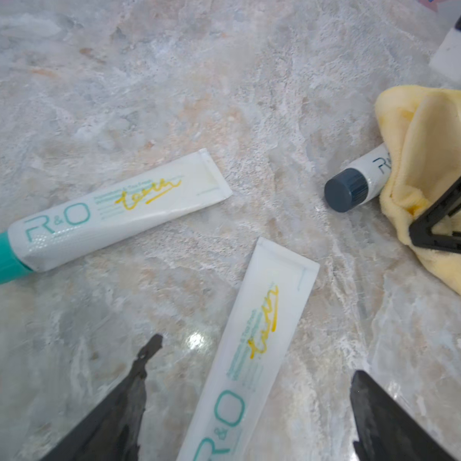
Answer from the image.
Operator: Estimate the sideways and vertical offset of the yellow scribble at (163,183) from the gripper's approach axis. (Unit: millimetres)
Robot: left: 64 millimetres, then up: 32 millimetres
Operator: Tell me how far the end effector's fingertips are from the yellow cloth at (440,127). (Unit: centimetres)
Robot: 20.7 centimetres
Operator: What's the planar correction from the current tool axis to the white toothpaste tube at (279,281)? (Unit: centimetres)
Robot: right: 2.0 centimetres, then down: 2.3 centimetres
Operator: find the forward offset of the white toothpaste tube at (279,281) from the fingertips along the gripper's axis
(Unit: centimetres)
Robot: 8.4 centimetres
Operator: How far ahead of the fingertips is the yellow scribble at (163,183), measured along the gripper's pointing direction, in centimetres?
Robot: 12.1 centimetres
